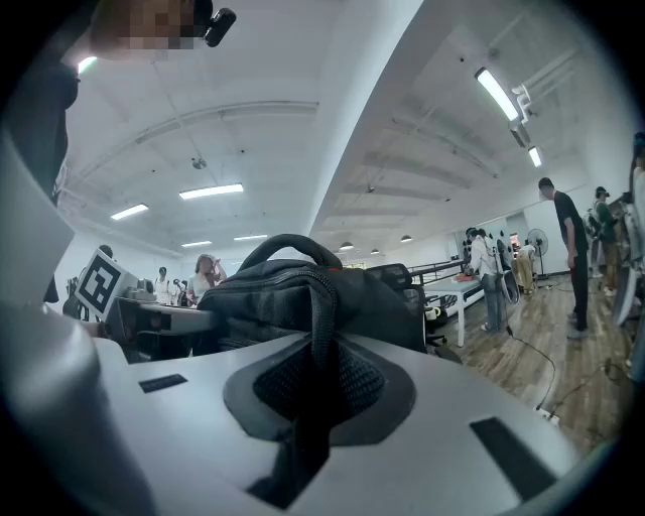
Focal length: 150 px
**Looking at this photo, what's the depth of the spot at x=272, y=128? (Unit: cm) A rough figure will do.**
The spot at x=272, y=128 sits about 207 centimetres away.

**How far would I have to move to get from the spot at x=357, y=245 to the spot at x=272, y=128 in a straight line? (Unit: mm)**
Straight line: 5760 millimetres.

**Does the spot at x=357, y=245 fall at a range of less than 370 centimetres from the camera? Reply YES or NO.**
NO

